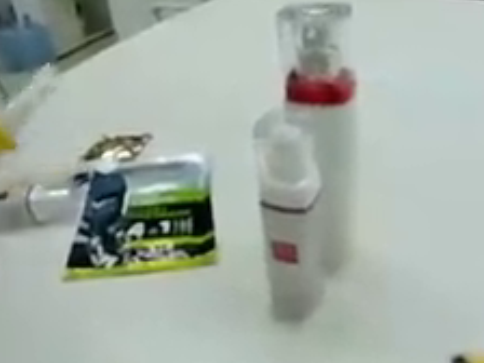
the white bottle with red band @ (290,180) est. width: 2.9 cm
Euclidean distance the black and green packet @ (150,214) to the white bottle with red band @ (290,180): 17.8 cm
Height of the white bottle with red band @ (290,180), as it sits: 11.5 cm
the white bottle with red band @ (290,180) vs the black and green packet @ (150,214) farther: the black and green packet
